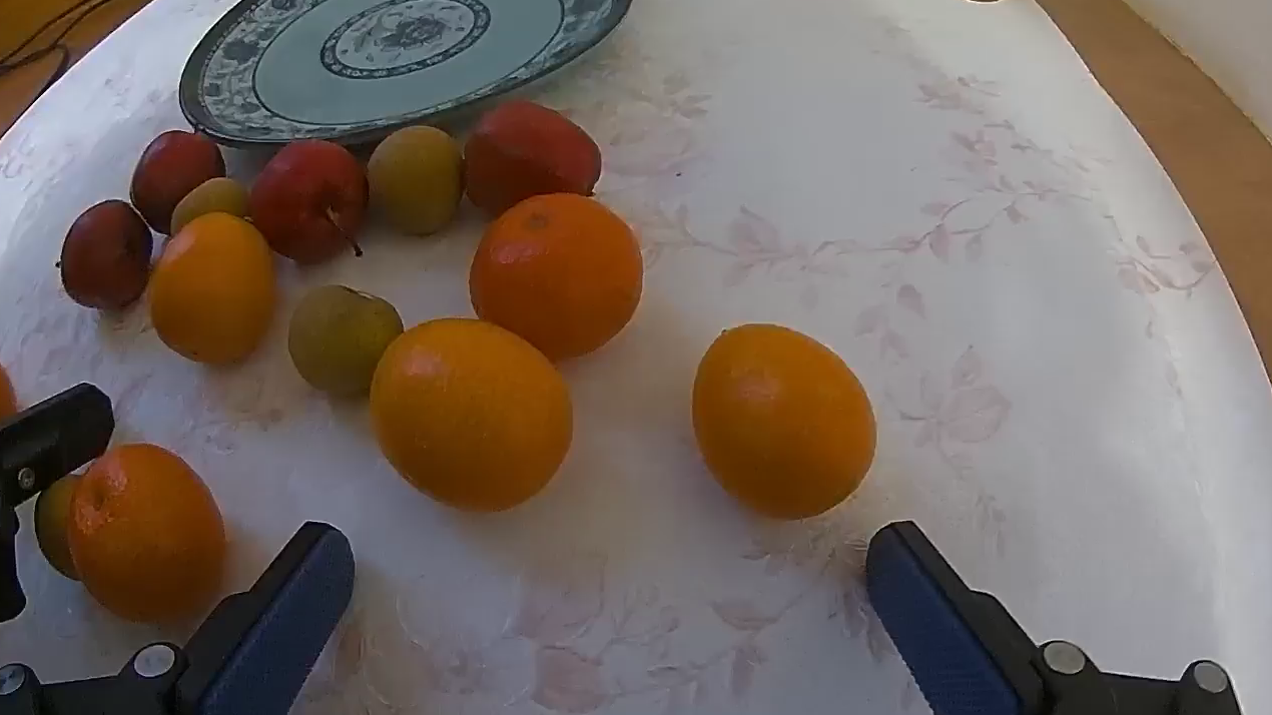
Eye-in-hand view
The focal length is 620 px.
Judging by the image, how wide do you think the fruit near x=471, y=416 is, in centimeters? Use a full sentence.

From the image, the width of the fruit near x=471, y=416 is estimated at 3.8 centimeters.

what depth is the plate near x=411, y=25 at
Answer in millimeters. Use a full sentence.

In camera coordinates, the plate near x=411, y=25 has a depth of 213 millimeters.

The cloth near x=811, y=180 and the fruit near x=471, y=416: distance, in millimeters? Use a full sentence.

The cloth near x=811, y=180 and the fruit near x=471, y=416 are 123 millimeters apart.

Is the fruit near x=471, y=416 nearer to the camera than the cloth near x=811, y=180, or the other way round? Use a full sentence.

Of the cloth near x=811, y=180 and the fruit near x=471, y=416, the lower depth value goes to the fruit.

